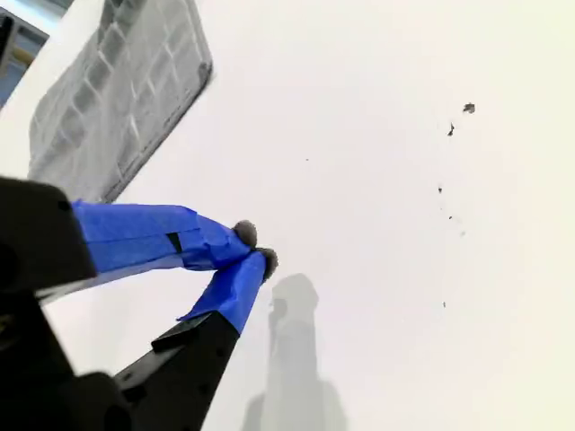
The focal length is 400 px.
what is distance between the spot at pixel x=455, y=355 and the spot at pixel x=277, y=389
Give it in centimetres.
7.3 centimetres
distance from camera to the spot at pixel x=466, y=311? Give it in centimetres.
12.4 centimetres
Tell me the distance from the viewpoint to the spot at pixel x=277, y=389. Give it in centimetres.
16.2 centimetres
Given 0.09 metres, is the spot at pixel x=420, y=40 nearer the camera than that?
nope
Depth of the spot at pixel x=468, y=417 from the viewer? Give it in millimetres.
114 millimetres
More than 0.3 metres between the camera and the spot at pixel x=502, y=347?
nope
